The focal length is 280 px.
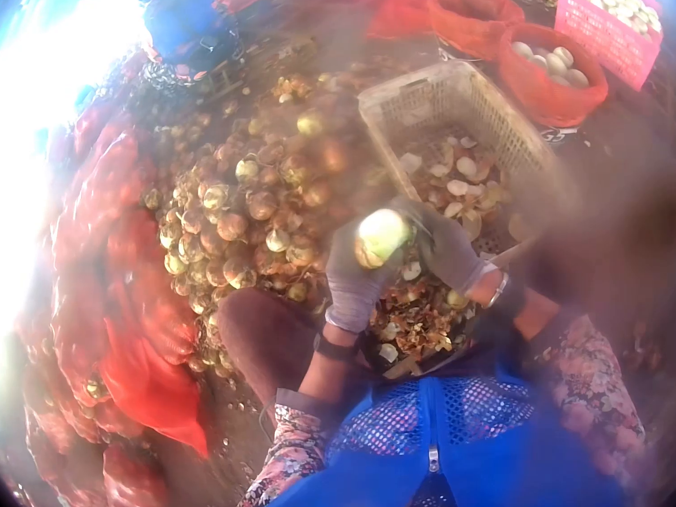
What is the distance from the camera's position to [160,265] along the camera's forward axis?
0.829 m

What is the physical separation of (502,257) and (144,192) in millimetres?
1321

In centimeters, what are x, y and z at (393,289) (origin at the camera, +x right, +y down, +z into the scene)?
(14.5, 9.6, 71.2)

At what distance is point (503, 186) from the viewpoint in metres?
0.678

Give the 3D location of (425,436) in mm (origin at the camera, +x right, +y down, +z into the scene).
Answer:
(82, 179, 216)

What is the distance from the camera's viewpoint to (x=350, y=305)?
13.28 inches

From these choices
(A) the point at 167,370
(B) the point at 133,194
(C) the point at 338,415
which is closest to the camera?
(C) the point at 338,415

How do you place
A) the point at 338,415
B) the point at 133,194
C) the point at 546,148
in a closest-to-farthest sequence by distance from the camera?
the point at 338,415, the point at 546,148, the point at 133,194

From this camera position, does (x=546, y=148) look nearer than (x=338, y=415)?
No

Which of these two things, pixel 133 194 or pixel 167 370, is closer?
pixel 167 370

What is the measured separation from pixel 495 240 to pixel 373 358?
474mm

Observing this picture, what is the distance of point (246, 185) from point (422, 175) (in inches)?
20.48

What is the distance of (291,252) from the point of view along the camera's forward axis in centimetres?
75.2

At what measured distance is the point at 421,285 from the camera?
0.698 m

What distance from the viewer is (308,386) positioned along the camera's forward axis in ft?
1.166

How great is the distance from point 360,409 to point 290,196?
2.030 feet

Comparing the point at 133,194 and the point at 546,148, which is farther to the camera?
the point at 133,194

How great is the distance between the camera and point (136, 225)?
3.101 ft

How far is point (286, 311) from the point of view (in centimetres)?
47.0

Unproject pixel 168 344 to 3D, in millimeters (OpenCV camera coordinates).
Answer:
(-581, 317, 778)

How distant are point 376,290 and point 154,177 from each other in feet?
4.018

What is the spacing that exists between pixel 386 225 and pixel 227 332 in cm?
29.8

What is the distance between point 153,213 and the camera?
99.3 centimetres
